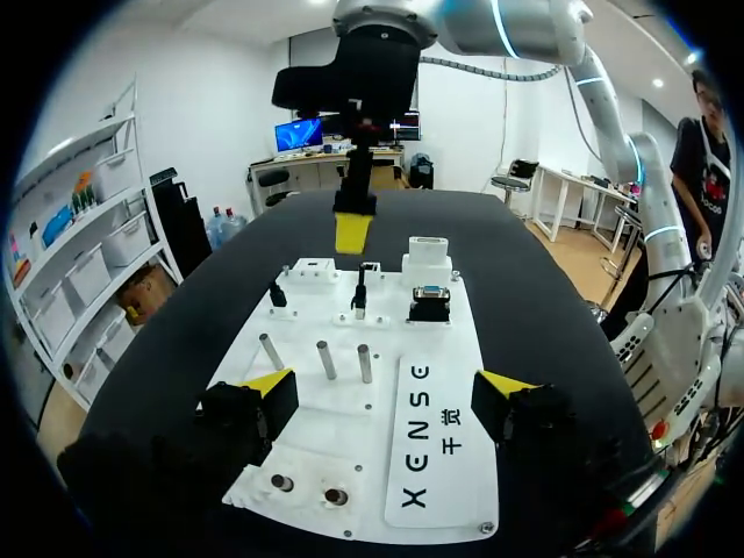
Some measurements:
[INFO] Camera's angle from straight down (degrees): 56
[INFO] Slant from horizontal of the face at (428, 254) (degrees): 82
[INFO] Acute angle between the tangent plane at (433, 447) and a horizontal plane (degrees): 1
